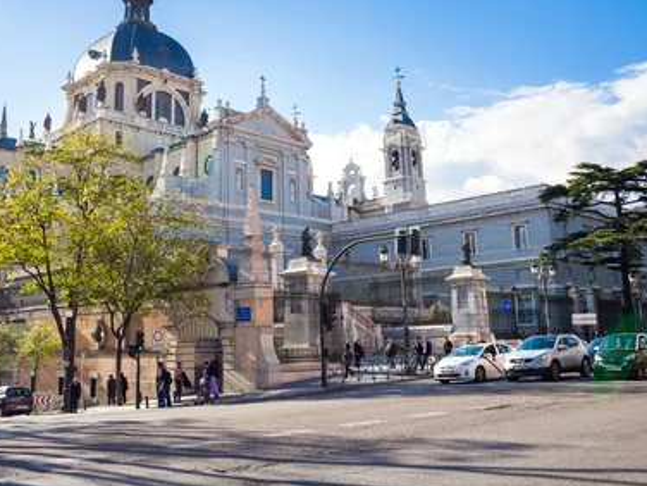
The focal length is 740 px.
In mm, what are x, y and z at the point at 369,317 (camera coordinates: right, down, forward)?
(2171, 3613, 36532)

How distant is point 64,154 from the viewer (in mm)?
26616

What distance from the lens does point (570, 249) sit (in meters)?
38.8

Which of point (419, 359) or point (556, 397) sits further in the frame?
point (419, 359)

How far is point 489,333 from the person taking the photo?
33587 mm

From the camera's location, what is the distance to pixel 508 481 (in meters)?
7.09

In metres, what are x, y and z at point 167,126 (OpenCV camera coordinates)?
(-14.65, -10.93, 68.28)

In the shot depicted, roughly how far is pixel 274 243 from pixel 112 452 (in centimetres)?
3122

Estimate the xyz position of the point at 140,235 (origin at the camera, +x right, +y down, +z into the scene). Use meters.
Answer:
(-6.57, -0.27, 26.11)

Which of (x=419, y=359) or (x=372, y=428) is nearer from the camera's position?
(x=372, y=428)

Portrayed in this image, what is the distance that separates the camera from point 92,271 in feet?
83.4

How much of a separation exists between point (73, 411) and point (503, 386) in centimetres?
1377

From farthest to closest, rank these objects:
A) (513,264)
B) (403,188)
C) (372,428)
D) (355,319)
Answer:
(403,188) > (513,264) > (355,319) > (372,428)

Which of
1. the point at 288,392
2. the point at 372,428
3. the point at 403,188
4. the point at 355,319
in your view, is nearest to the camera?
the point at 372,428

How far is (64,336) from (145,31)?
168 feet

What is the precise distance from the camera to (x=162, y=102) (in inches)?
2727

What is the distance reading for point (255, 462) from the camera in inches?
322

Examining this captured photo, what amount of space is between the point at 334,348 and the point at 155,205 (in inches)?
372

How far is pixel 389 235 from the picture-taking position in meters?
61.5

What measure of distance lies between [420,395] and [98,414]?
28.9ft

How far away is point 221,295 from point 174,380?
12.4ft

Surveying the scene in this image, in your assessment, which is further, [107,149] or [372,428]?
[107,149]

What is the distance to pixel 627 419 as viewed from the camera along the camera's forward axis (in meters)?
12.0
